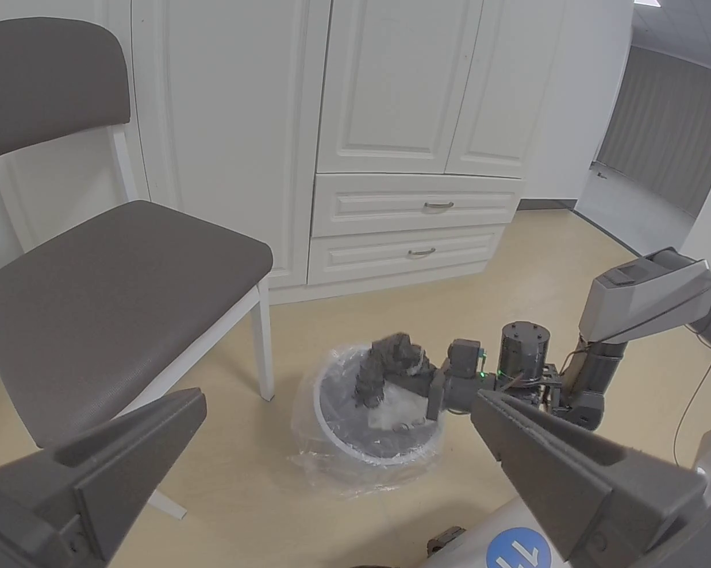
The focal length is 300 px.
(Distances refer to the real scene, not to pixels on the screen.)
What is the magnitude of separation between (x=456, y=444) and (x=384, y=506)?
23.3cm

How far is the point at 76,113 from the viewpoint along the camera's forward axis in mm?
319

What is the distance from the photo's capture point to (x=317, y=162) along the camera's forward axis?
68.0 cm

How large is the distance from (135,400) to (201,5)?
0.657 m

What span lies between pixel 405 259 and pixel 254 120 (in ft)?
2.167

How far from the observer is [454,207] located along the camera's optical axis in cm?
92.9

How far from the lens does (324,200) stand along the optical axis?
0.749 m

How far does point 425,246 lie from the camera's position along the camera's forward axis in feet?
3.324

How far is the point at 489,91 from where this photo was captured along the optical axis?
70.9cm

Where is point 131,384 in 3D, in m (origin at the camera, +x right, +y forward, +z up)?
(-0.219, 0.244, -0.106)

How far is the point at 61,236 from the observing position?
0.367 meters

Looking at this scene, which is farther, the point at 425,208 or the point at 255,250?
the point at 425,208

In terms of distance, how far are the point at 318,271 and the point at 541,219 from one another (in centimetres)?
182.3

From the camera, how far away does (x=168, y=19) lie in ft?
1.177

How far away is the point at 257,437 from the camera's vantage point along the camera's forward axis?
62.4 cm

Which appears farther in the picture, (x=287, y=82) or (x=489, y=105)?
(x=489, y=105)

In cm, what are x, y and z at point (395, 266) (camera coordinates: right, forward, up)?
(13.9, 102.4, 6.0)

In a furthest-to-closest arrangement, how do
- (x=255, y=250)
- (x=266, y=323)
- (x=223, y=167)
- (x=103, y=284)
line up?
(x=223, y=167)
(x=266, y=323)
(x=255, y=250)
(x=103, y=284)

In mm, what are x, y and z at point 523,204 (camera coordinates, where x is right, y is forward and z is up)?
(1229, 1963, 553)

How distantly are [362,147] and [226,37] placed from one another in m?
0.404

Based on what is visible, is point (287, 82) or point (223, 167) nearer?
point (287, 82)

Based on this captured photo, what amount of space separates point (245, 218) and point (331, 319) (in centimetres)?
42.1

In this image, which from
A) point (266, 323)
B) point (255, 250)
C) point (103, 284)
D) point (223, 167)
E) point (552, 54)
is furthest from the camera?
point (552, 54)
